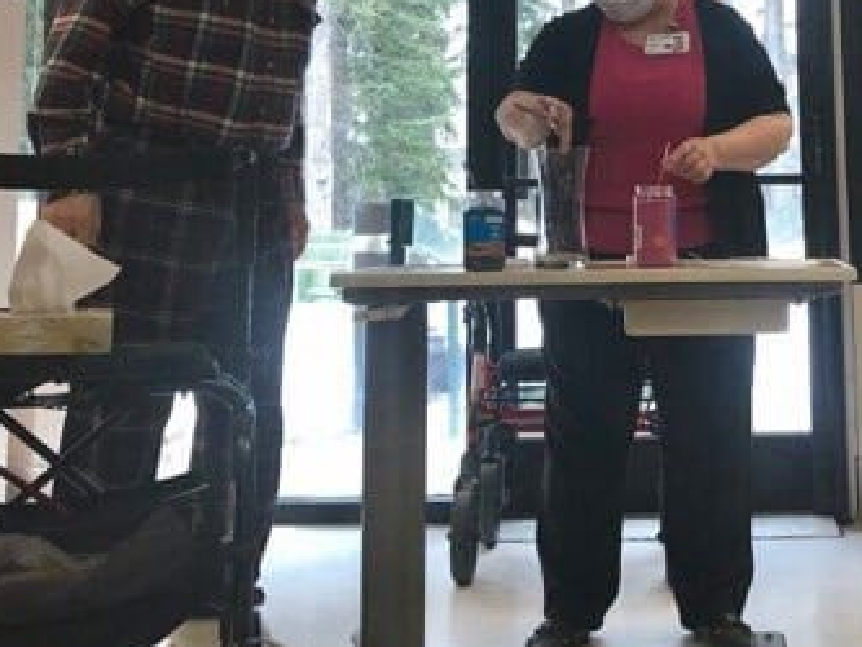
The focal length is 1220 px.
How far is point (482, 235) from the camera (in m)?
1.73
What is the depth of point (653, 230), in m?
1.72
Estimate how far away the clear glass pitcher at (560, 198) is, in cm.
190.7
